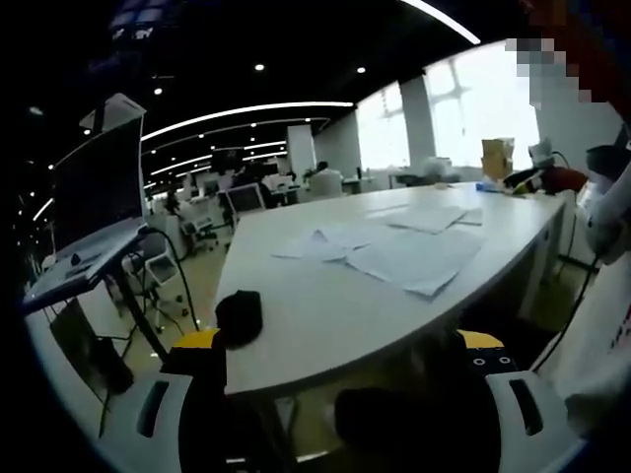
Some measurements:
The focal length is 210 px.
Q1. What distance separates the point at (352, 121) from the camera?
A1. 192.4 inches.

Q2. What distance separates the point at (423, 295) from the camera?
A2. 10.1 inches.

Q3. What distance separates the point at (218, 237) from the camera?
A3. 157.6 inches.

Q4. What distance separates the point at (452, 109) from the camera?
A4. 89.8 inches.

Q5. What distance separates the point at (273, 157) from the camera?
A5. 227.7 inches.

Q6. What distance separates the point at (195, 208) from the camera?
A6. 120.7 inches.

